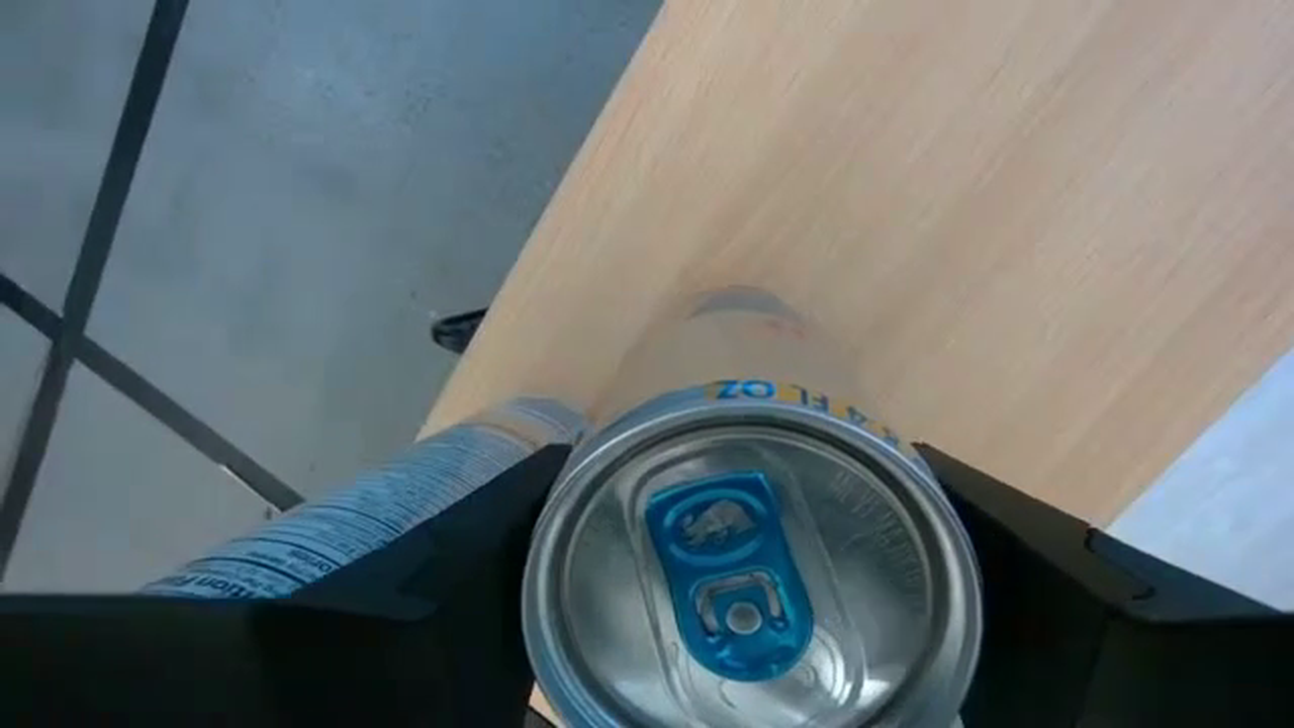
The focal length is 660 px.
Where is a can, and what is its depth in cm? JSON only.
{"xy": [753, 587], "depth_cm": 7.7}
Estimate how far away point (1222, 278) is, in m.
0.18
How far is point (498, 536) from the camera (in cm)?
7.6
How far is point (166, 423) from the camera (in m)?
1.36
